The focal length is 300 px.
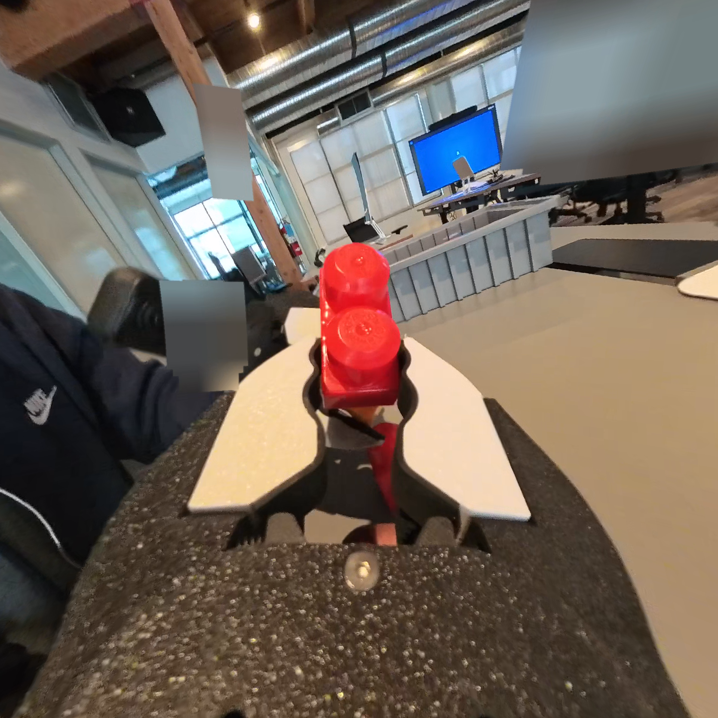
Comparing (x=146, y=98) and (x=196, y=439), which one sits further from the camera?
(x=146, y=98)

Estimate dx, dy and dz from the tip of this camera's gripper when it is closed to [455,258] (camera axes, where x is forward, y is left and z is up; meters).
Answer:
(0.348, -0.157, 0.156)

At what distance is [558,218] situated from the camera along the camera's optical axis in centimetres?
360.8

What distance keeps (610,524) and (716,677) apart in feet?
0.185

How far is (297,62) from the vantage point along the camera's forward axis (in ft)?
12.312

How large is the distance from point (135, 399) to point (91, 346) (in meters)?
0.077

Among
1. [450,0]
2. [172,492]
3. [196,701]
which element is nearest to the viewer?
[196,701]

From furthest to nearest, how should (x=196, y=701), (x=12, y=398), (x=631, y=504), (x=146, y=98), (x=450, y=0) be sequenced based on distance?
(x=450, y=0)
(x=146, y=98)
(x=12, y=398)
(x=631, y=504)
(x=196, y=701)

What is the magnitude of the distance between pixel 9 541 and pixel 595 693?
14.16 inches

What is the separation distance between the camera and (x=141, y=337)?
0.567 feet

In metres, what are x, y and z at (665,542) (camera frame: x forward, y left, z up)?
(0.139, -0.142, -0.085)

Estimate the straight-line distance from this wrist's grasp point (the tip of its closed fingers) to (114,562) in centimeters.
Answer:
11.0

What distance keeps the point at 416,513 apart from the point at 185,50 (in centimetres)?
358.6

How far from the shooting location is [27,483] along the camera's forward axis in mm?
249

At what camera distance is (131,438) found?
0.371m

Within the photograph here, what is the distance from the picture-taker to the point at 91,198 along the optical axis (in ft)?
8.704

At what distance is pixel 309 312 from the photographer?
0.197 metres

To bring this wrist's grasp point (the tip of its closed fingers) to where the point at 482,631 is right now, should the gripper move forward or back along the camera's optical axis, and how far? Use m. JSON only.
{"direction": "back", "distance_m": 0.101}

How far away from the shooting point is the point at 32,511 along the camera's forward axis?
0.789 feet

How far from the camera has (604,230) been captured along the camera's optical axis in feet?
1.784

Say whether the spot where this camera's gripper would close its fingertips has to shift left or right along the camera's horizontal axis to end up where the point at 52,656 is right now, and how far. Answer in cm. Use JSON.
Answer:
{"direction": "left", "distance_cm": 4.5}

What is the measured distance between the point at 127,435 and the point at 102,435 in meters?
0.024

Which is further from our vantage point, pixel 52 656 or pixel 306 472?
pixel 306 472

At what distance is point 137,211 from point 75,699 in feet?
14.603

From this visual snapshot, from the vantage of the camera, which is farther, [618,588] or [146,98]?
[146,98]

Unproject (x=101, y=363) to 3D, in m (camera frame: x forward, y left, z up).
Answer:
(0.352, 0.301, -0.005)

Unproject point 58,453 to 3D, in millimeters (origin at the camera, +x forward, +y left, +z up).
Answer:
(278, 278, -87)
